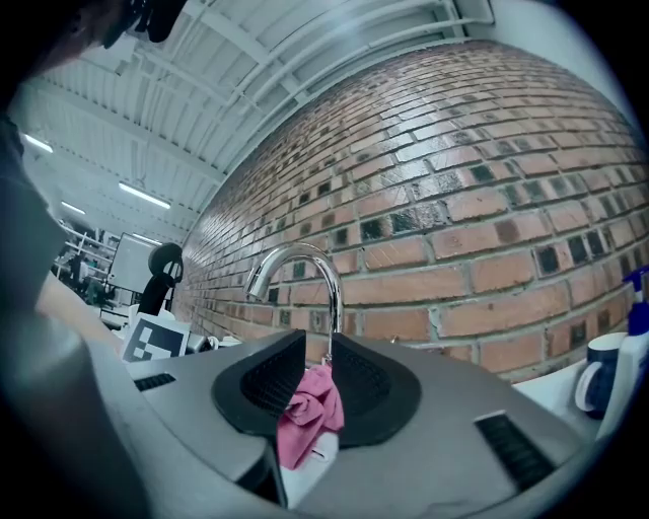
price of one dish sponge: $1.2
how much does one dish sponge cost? $1.2
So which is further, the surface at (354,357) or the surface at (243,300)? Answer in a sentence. The surface at (243,300) sits farther back.
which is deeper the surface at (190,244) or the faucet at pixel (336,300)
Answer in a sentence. The surface at (190,244) lies farther out.
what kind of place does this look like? an indoor workspace with a brick wall
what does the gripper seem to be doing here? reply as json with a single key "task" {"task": "handling a pink cloth"}
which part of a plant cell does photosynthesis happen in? the chloroplast
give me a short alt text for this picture fisheye view of a gripper with a pink cloth between its jaws, in front of a brick wall.
